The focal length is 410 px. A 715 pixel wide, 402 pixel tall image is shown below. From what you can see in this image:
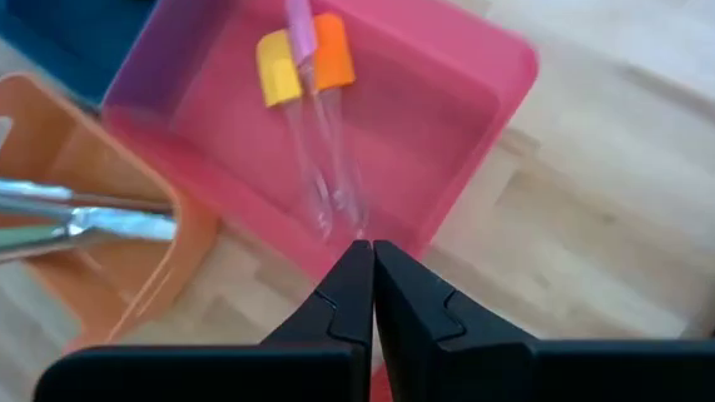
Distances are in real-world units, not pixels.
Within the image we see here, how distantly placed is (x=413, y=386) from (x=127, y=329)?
0.285m

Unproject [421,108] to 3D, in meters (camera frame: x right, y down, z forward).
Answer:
(0.048, -0.070, 0.307)

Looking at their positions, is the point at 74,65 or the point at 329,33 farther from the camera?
the point at 74,65

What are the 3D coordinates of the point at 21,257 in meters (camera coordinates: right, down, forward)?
(-0.275, 0.046, 0.320)

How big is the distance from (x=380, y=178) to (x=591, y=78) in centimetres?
16.2

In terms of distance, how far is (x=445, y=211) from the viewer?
0.982ft

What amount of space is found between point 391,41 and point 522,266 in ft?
0.629

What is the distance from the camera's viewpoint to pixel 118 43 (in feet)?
1.213

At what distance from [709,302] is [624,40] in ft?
0.583

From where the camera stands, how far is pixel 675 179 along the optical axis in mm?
271

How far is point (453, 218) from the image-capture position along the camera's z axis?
0.984ft

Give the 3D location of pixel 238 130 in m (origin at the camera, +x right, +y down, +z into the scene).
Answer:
(-0.100, -0.059, 0.338)

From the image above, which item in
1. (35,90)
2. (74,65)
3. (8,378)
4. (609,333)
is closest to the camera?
(609,333)

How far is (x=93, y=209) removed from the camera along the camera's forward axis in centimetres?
31.7

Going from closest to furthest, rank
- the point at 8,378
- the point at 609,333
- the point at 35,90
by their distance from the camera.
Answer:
the point at 609,333
the point at 35,90
the point at 8,378

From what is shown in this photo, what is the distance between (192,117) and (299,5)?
133 mm

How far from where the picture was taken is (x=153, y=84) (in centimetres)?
31.8

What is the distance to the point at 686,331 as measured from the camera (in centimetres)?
26.6

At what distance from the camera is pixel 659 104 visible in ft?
0.901

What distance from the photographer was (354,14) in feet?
1.042

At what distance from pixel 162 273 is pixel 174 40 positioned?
7.13 inches

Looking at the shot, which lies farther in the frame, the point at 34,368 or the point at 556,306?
the point at 34,368
